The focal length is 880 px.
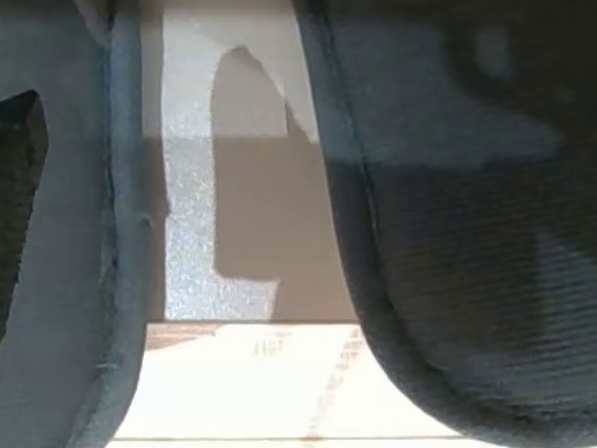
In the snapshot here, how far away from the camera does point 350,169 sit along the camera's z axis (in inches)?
7.21

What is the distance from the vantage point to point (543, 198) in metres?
0.179

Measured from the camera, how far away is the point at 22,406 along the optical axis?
0.597 ft

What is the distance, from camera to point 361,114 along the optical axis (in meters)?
0.182

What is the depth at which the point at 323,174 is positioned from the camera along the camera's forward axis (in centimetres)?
19.5

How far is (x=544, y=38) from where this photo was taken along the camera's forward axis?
7.19 inches

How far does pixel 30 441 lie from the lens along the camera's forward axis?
0.183m

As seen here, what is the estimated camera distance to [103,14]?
0.185 metres

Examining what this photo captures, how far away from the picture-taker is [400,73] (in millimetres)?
182
